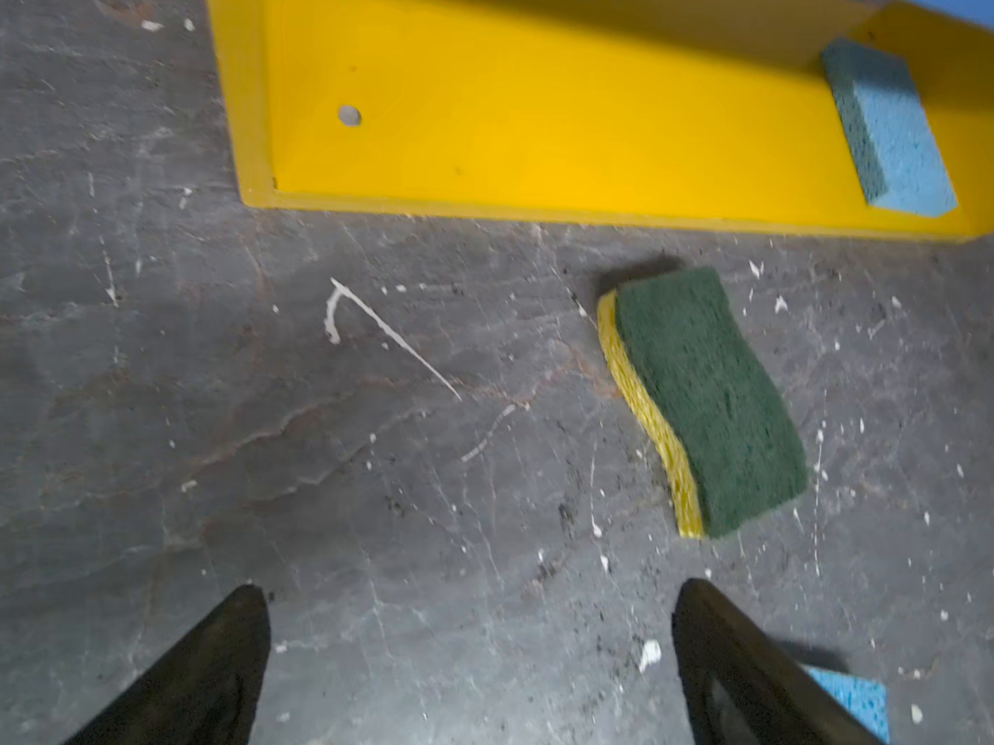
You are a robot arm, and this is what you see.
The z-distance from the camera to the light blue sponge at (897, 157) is 321 millimetres.
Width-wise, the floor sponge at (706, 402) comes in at 66 millimetres.
